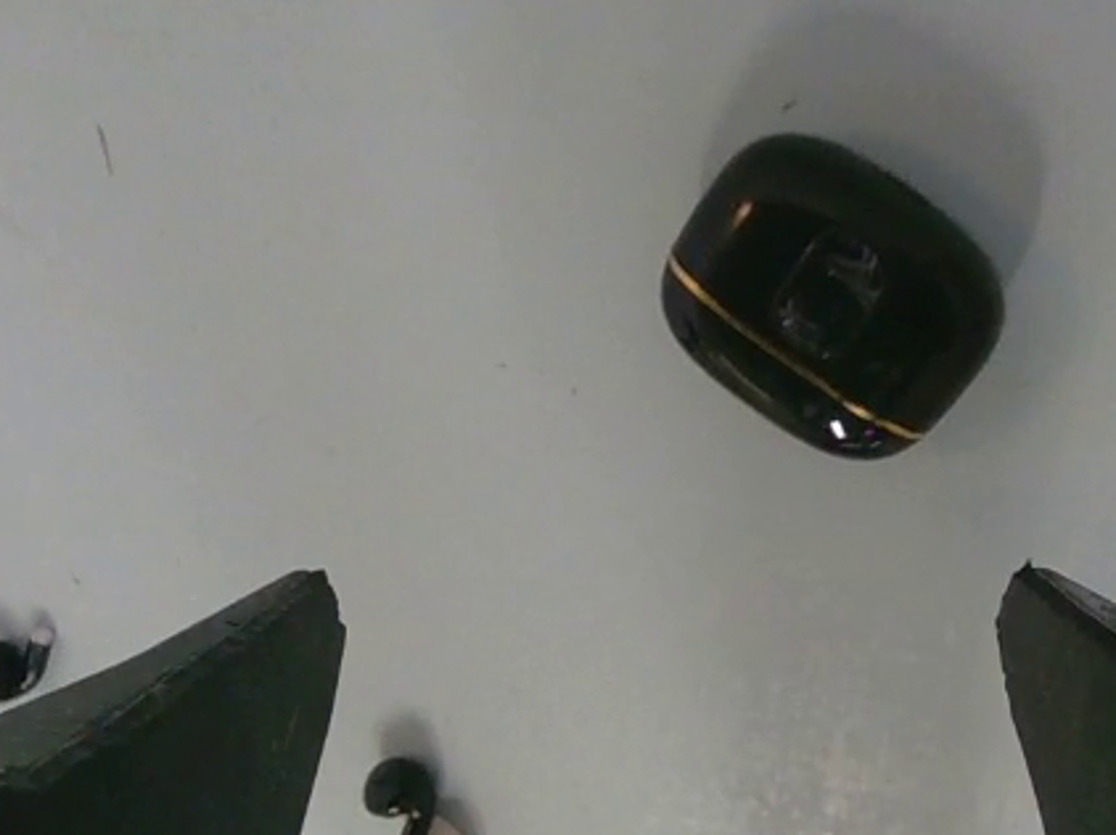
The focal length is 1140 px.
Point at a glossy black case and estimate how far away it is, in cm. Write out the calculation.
Pixel: (831, 286)
Edge pixels: (702, 202), (961, 390)
Size in pixels = √((961 - 702)² + (390 - 202)²) = 320 px
Real size ≈ 5.2 cm
Distance from the camera = focal length × real size / size in pixels = 1140 × 5.2 / 320 = 18.5 cm
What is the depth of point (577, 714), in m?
0.266
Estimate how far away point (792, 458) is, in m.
0.219
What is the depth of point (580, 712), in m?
0.265
